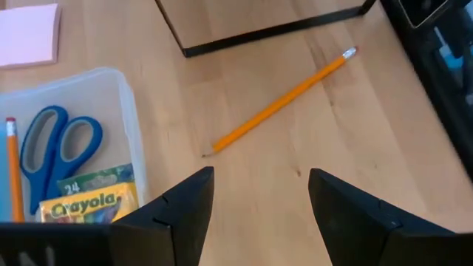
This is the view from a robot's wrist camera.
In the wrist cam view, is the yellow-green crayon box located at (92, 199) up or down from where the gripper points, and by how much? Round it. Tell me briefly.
Nudge it 0.06 meters down.

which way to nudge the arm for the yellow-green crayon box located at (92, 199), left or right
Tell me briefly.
That's left.

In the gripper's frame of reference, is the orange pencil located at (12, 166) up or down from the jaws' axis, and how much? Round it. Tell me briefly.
Shift 0.05 meters down.

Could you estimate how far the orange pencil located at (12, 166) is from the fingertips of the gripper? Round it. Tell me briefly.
0.24 meters away.

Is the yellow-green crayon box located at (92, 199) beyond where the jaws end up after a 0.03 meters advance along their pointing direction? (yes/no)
yes

